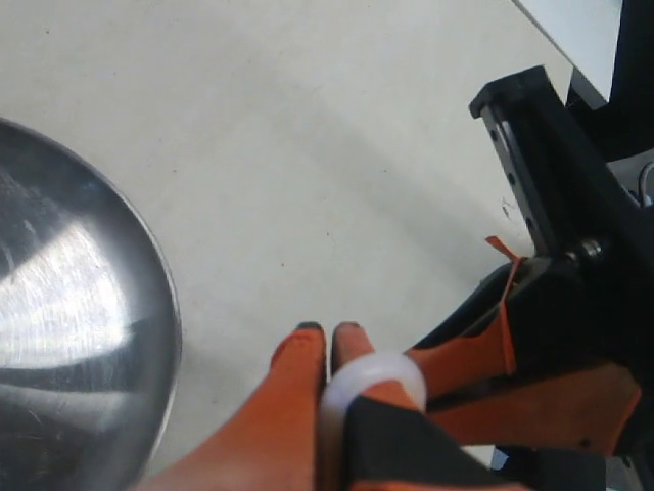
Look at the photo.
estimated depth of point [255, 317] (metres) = 0.337
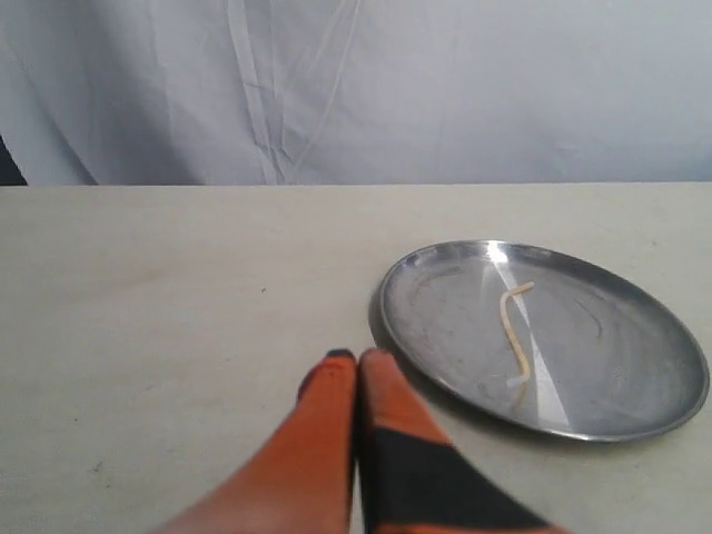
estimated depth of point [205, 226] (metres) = 0.566
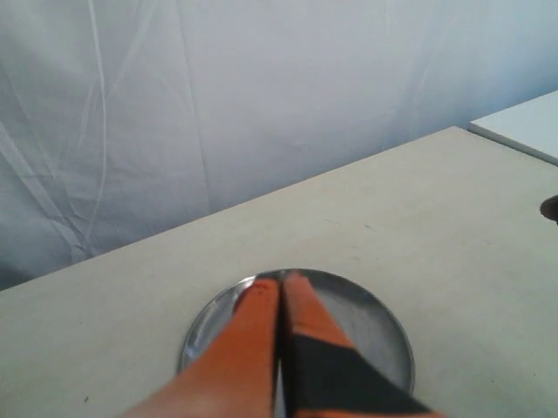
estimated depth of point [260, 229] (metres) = 0.703
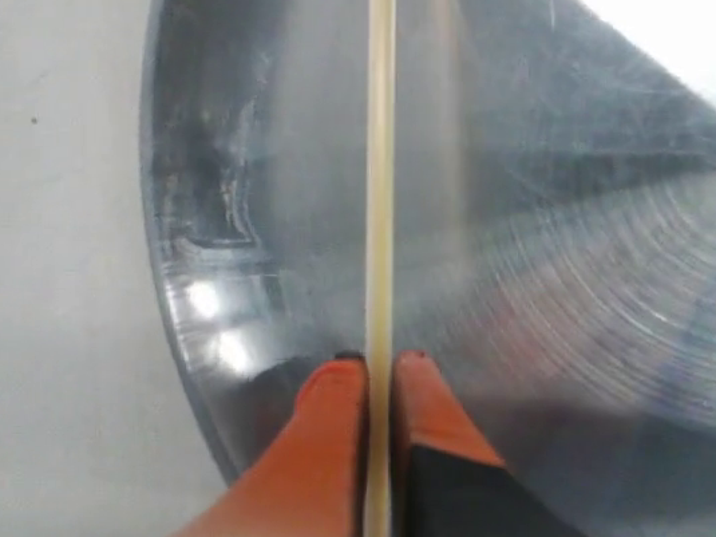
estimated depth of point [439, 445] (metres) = 0.086
